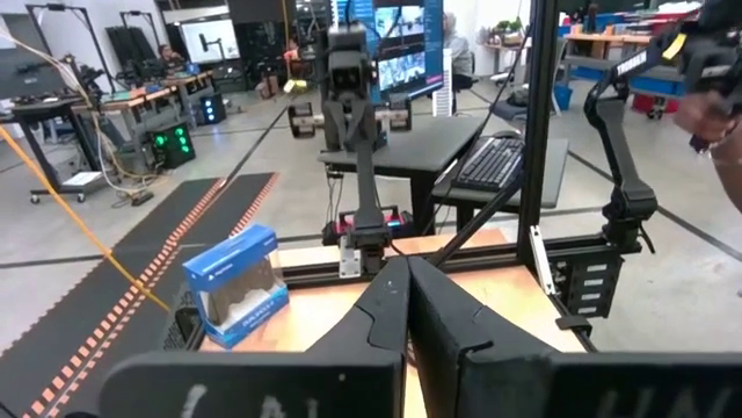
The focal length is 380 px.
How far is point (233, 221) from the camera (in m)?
3.02
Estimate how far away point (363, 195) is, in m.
0.87
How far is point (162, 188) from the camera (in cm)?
377.8
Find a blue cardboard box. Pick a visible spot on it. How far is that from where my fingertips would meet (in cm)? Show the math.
Where the fingertips would meet: at (408, 278), depth ≈ 11.0 cm
Blue cardboard box: at (238, 286), depth ≈ 73.9 cm
Forward = object depth - fingertip depth = 73.9 - 11.0 = 62.9 cm
Right of the fingertips ≈ -27.8 cm
Down from the fingertips ≈ 12.6 cm
Distance = √(forward² + right² + down²) = √(62.9² + (-27.8)² + 12.6²) = 69.9 cm
